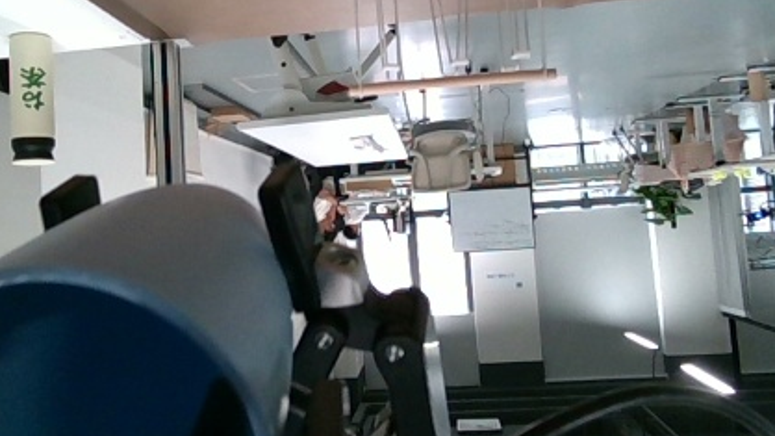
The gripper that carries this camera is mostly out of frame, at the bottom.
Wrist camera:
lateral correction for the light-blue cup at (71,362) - left
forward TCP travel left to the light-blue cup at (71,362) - 2.7 centimetres
